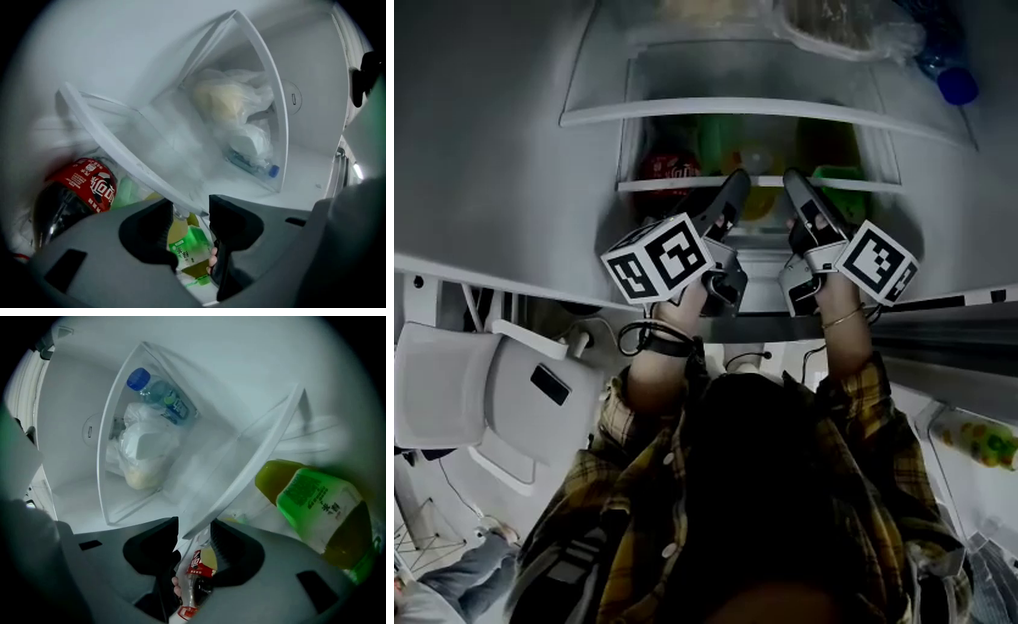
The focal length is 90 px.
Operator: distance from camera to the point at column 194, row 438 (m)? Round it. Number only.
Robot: 0.34
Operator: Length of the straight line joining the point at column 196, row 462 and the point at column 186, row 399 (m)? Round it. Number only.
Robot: 0.22
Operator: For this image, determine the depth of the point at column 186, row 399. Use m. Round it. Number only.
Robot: 0.20
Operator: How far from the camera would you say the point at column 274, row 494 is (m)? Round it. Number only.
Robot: 0.15
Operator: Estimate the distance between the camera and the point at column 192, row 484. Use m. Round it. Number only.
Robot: 0.38
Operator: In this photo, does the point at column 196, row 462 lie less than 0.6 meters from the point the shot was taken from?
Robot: Yes
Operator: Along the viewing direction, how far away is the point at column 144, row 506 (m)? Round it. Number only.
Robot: 0.33
